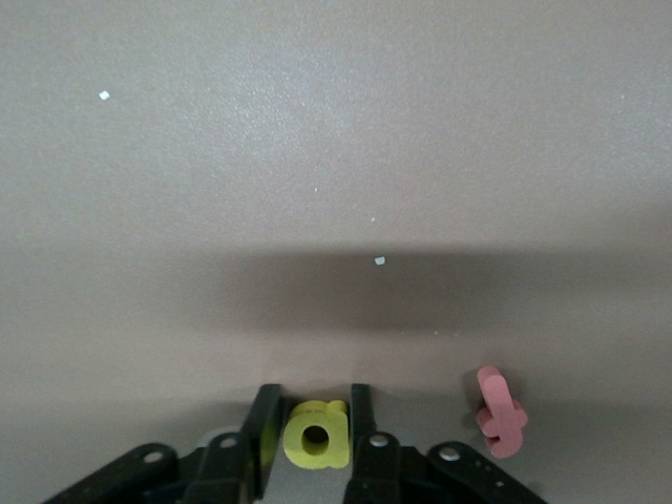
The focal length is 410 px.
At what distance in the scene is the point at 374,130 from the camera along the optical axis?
0.468 ft

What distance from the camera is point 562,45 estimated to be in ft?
0.46

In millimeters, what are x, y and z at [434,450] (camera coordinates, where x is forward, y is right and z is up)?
(111, 26, -54)

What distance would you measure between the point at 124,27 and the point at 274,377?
0.14 m

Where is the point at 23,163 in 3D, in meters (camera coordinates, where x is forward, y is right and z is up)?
(0.144, -0.113, 0.033)

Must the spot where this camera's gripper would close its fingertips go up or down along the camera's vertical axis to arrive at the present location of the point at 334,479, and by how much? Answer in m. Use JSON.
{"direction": "down", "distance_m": 0.026}

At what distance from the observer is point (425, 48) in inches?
5.46

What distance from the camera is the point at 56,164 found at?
0.14 meters

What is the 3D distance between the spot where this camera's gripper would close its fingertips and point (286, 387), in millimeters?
18

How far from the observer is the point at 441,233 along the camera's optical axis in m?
0.15

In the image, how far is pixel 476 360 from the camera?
154 millimetres

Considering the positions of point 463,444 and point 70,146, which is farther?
point 70,146

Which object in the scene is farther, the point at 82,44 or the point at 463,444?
the point at 82,44

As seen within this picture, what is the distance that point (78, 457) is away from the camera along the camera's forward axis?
15.9 centimetres

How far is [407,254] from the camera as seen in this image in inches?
5.84

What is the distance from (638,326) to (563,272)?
0.04 metres

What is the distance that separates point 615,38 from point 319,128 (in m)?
0.11

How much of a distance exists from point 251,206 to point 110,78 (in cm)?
6.5

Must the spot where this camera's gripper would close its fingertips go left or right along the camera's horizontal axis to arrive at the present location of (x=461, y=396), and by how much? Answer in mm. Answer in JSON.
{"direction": "right", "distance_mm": 57}

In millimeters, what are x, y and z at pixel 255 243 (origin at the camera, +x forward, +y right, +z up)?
(148, -30, 5)

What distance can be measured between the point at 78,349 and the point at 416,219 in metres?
0.14

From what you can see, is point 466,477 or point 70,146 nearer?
point 466,477

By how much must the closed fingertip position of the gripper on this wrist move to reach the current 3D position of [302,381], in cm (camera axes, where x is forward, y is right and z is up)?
(-0.9, -0.4, 1.5)

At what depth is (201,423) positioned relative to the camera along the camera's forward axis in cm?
15.8

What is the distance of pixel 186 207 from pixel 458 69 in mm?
107
